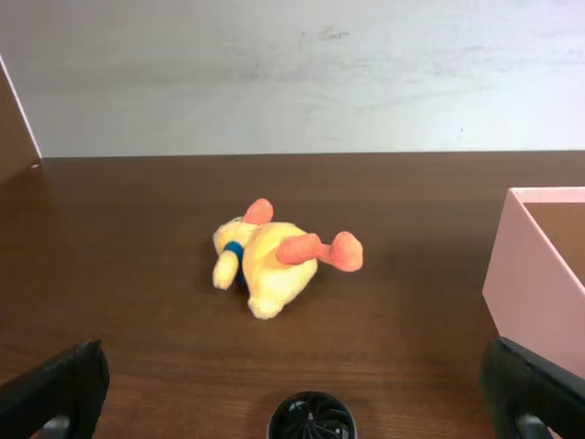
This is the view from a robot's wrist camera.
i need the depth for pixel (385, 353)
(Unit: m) about 0.294 m
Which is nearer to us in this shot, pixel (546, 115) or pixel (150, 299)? pixel (150, 299)
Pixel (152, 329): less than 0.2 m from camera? no
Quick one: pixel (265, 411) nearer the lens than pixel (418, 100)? yes
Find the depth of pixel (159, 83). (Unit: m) about 0.595 m
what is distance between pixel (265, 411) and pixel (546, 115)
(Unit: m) about 0.541 m
